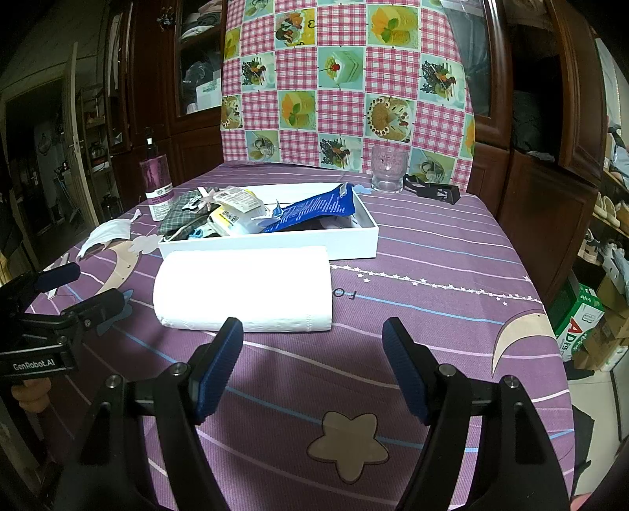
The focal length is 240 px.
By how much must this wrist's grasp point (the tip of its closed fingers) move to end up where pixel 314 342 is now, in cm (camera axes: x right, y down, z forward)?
(0.1, 3.0, 5.9)

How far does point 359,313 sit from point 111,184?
2795 millimetres

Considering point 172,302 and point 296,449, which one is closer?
point 296,449

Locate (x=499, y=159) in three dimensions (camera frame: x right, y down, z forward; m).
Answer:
(0.493, -0.262, 0.452)

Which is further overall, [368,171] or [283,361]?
[368,171]

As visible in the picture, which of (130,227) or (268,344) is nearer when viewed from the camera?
(268,344)

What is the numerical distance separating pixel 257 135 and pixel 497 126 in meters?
0.695

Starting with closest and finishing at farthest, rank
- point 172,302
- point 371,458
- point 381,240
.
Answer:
1. point 371,458
2. point 172,302
3. point 381,240

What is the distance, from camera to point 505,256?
0.279 meters

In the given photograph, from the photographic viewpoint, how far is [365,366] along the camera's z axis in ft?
0.552

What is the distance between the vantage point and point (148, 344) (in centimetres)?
17.3

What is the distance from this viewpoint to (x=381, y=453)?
0.110 m

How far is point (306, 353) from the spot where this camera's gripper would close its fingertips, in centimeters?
6.2

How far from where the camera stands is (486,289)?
0.229 metres

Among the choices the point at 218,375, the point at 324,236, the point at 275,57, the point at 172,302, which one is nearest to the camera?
the point at 218,375

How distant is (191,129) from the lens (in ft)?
2.544

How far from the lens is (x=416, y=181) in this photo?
55.6cm

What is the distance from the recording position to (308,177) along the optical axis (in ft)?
1.943

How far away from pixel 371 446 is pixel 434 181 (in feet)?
2.033

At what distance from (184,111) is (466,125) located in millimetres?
1009

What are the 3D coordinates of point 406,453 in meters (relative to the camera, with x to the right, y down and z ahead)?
(0.059, 0.122, 0.107)

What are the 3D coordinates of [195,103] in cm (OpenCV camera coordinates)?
(-47.2, -63.3, 74.4)

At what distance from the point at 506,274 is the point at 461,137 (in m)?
0.392

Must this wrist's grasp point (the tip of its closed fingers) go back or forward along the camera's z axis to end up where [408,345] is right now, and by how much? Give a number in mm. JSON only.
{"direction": "back", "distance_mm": 42}

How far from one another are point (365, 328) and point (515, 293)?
206mm

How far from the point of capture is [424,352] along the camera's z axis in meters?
0.083

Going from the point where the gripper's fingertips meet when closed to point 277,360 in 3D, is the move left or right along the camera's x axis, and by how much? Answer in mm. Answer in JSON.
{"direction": "left", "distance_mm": 27}
